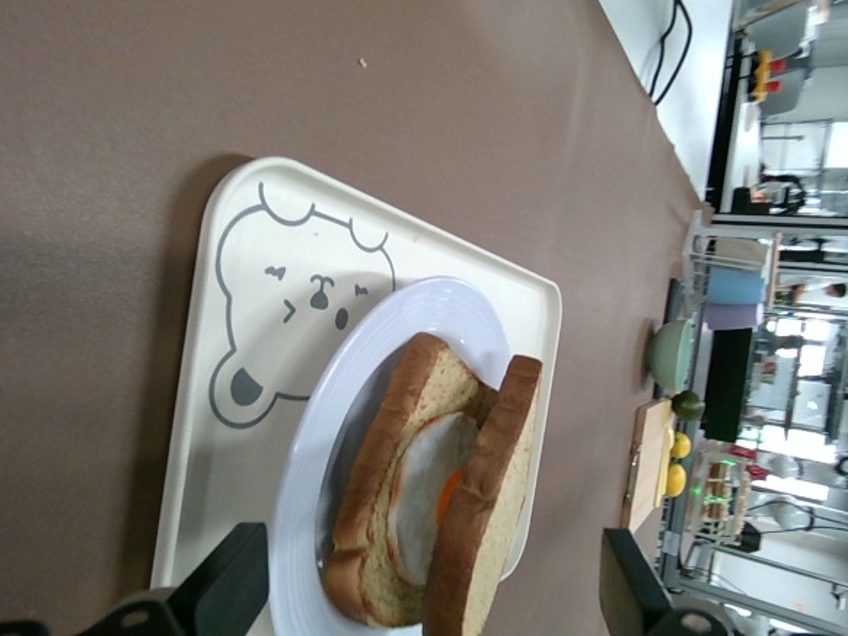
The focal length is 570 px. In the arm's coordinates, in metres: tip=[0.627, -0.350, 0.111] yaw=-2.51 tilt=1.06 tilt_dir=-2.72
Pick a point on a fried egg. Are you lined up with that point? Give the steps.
Fried egg: at (432, 475)
Going straight down, the gripper lands at: (192, 469)
Error right in the picture ≈ 0.101 m
Error up in the picture ≈ -0.040 m
Picture right, in the arm's axes = (cos(yaw), sin(yaw)) = (cos(-2.51), sin(-2.51)) = (-0.807, -0.590)
Picture up, in the arm's axes = (-sin(yaw), cos(yaw)) = (0.590, -0.807)
Move = error right × picture right + error up × picture up = 0.101 × (-0.807, -0.590) + (-0.040) × (0.590, -0.807) = (-0.105, -0.027) m
Goal = tip + move = (0.627, -0.350) + (-0.105, -0.027) = (0.522, -0.377) m
Length of the move = √((-0.105)² + (-0.027)²) = 0.108 m
Lined up (within 0.02 m)? 0.108 ≥ 0.02, so no
